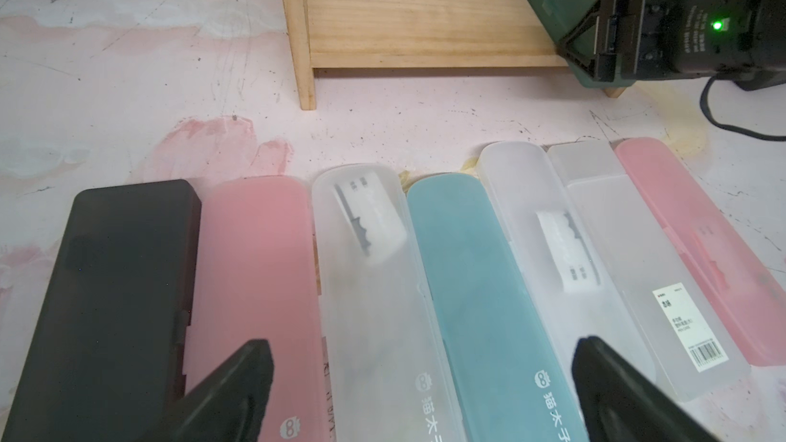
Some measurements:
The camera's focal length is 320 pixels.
the black case located at x=102, y=378 offset above or below gripper aim (wrist camera): down: 8.5 centimeters
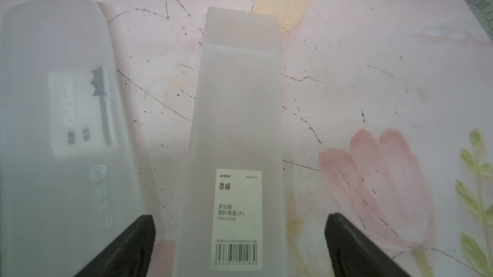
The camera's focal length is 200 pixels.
the labelled frosted case located at x=231, y=247 offset above or below gripper aim (wrist camera): down: 4.5 centimeters
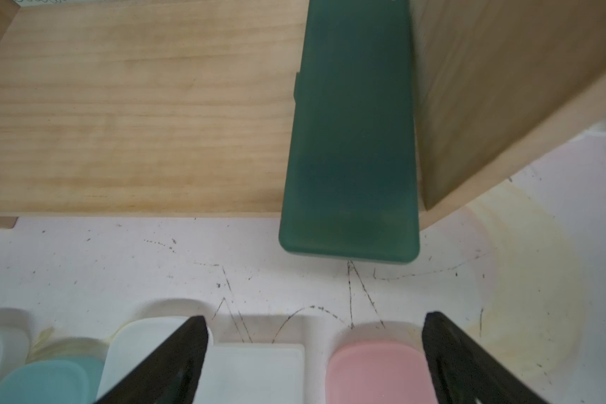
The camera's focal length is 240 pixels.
the dark green case located at x=350, y=196 offset above or below gripper aim (wrist camera): up: 3.0 centimeters
